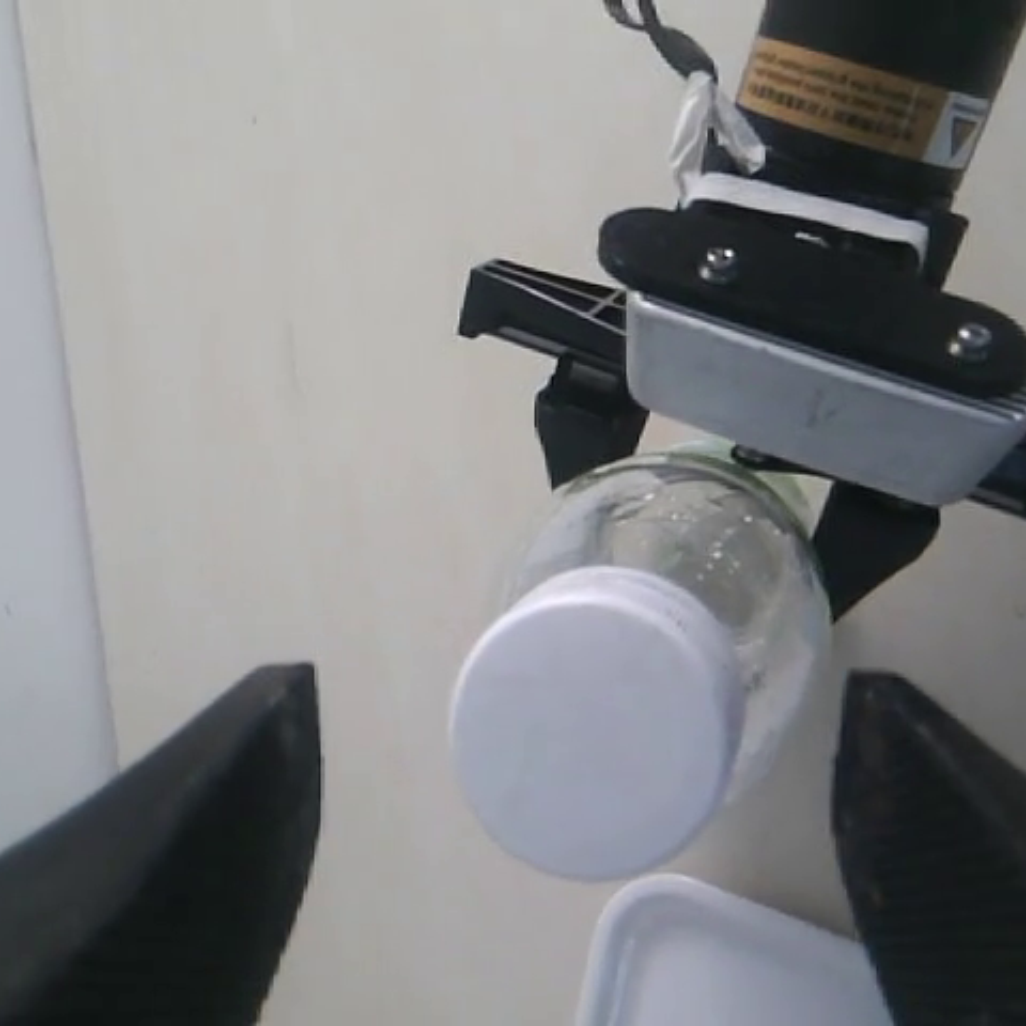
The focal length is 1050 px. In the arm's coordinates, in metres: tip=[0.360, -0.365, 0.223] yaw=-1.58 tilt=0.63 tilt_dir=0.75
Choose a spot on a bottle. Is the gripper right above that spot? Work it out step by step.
Bottle: pixel (721, 546)
Spot straight below the gripper: (655, 722)
Offset right in the picture ~ -0.007 m, ignoring height (the point only appears right of the landing spot because of the viewpoint)
Offset up in the picture ~ 0.024 m
Picture right, in the arm's axes = (cos(yaw), sin(yaw)) = (cos(-1.58), sin(-1.58)) = (-0.009, -1.000)
Picture up, in the arm's axes = (-sin(yaw), cos(yaw)) = (1.000, -0.009)
Move = offset right * picture right + offset up * picture up = -0.007 * (-0.009, -1.000) + 0.024 * (1.000, -0.009) = (0.024, 0.007) m
Target = tip + move = (0.360, -0.365) + (0.024, 0.007) = (0.384, -0.358) m
Length of the move = sqrt(0.024**2 + 0.007**2) = 0.025 m
Lined up (within 0.02 m)? 0.025 >= 0.02, so no
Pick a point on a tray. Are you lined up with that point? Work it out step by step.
Tray: pixel (732, 965)
Spot straight below the gripper: (655, 722)
Offset right in the picture ~ -0.067 m, ignoring height (the point only appears right of the landing spot because of the viewpoint)
Offset up in the picture ~ -0.116 m
Picture right, in the arm's axes = (cos(yaw), sin(yaw)) = (cos(-1.58), sin(-1.58)) = (-0.009, -1.000)
Picture up, in the arm's axes = (-sin(yaw), cos(yaw)) = (1.000, -0.009)
Move = offset right * picture right + offset up * picture up = -0.067 * (-0.009, -1.000) + (-0.116) * (1.000, -0.009) = (-0.115, 0.068) m
Target = tip + move = (0.360, -0.365) + (-0.115, 0.068) = (0.245, -0.297) m
Length of the move = sqrt((-0.115)**2 + 0.068**2) = 0.134 m
Lined up (within 0.02 m)? 0.134 >= 0.02, so no
